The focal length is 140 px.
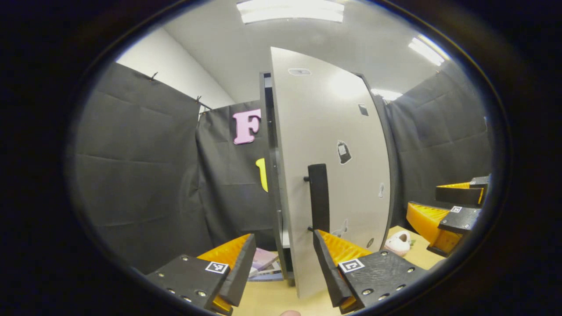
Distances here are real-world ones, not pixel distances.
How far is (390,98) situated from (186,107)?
6.843 ft

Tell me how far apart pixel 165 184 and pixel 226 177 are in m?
0.50

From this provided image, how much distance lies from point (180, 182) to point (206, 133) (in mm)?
566

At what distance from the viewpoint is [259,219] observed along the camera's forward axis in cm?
98.3

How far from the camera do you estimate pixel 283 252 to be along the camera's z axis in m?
0.38

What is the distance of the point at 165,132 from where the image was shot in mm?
785

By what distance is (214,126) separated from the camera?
1.19 m

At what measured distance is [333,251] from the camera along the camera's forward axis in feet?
0.29

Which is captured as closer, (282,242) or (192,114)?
(282,242)

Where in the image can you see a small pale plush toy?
(398, 242)

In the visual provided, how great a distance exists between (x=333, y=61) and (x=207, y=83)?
7.343 ft

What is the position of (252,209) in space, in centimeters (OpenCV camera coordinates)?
(-21.0, 42.7, 100.2)

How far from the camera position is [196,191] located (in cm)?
97.6

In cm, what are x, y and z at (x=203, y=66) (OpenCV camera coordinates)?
(-137.1, -191.0, 165.8)

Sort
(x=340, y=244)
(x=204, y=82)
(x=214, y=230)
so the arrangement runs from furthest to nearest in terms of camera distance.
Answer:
1. (x=204, y=82)
2. (x=214, y=230)
3. (x=340, y=244)

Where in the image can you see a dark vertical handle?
(319, 197)

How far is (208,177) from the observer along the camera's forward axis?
3.456 feet

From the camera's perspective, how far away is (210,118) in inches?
48.27

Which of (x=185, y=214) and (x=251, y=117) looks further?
(x=251, y=117)
